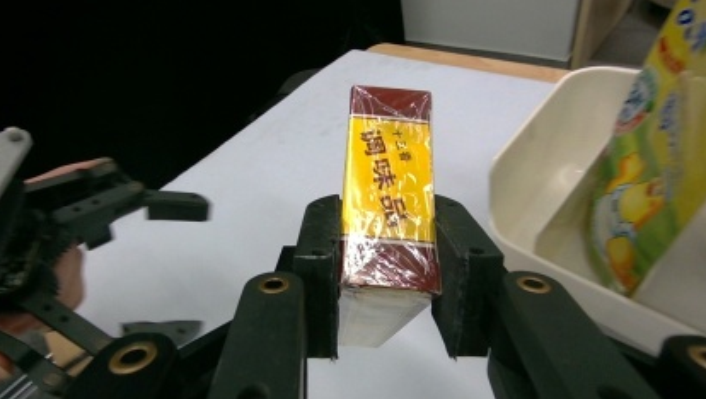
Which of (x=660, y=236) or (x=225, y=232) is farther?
(x=225, y=232)

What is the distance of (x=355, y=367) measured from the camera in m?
0.251

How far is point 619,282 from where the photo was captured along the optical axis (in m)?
0.209

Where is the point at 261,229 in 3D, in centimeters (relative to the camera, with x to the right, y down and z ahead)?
(-9.0, 2.9, 36.2)

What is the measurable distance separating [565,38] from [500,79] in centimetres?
110.5

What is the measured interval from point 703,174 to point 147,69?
1.361 meters

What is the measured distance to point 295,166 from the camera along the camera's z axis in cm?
41.8

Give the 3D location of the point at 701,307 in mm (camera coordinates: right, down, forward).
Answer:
(212, 66, 227)

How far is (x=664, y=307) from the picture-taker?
23.1 cm

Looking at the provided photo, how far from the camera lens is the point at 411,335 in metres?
0.258

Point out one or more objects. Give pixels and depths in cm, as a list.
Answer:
- box [389, 190]: 9.5 cm

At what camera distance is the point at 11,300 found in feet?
0.580

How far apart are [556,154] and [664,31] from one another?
0.368 ft

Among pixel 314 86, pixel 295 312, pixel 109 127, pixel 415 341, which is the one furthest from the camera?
pixel 109 127

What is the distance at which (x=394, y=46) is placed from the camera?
1.959 feet

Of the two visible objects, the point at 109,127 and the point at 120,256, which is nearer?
the point at 120,256

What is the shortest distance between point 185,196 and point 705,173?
0.272 m

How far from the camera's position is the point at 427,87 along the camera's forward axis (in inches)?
18.16
